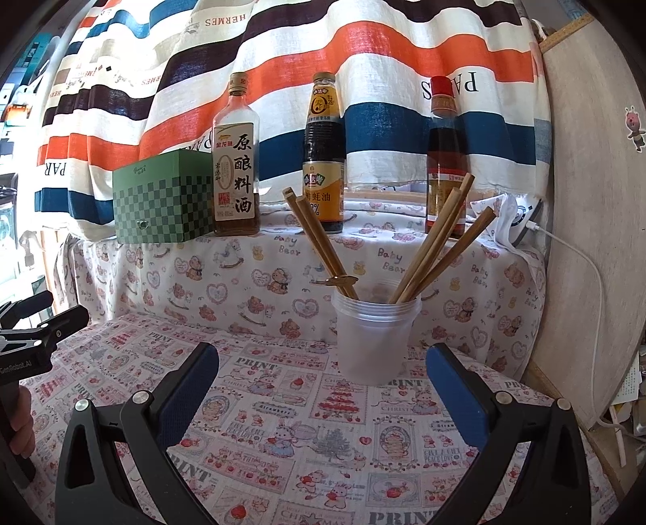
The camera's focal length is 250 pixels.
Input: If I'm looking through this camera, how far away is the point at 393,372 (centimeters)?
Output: Estimated at 25.7 cm.
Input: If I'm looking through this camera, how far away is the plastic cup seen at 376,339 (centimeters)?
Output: Estimated at 23.3 cm.
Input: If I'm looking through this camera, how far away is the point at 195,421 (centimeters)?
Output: Estimated at 18.5 cm.
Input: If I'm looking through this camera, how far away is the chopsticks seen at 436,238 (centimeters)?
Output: Estimated at 18.9 cm.
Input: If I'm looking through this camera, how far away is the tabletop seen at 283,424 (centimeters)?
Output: Estimated at 19.8 cm.
